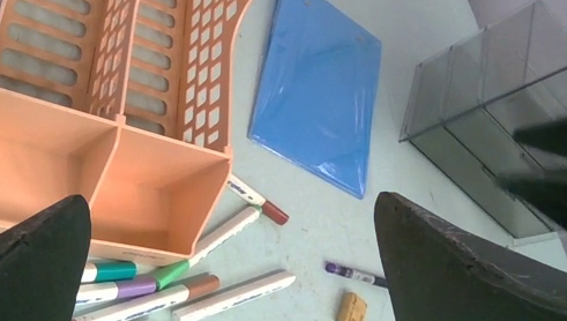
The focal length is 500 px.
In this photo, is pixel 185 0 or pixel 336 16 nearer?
pixel 185 0

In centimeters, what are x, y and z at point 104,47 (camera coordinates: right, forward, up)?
(-14.0, 37.3, 8.8)

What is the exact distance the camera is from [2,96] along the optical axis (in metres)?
0.258

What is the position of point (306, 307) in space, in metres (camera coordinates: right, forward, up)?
(0.020, 0.459, -0.133)

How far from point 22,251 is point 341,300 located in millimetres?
423

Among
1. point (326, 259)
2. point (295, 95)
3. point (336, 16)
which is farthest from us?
point (336, 16)

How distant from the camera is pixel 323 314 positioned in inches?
18.51

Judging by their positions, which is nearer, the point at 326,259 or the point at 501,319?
the point at 501,319

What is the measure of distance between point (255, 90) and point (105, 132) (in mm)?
231

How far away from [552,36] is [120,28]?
1.493 feet

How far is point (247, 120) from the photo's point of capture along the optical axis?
488 mm

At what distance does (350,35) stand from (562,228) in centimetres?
33.5

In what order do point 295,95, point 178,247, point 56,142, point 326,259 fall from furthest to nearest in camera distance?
1. point 295,95
2. point 326,259
3. point 178,247
4. point 56,142

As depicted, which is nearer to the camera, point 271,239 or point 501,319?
point 501,319

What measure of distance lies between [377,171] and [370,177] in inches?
0.70

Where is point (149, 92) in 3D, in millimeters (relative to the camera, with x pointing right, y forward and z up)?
(-116, 417, 58)

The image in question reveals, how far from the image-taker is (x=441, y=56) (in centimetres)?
70.7

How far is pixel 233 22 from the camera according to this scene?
38.6 centimetres

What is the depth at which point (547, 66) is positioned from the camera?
0.525m

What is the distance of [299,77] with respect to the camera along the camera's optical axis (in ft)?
1.810

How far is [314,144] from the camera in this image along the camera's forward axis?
1.760 ft

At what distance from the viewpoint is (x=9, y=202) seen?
29.9 centimetres

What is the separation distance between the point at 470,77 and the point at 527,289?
58.7 centimetres
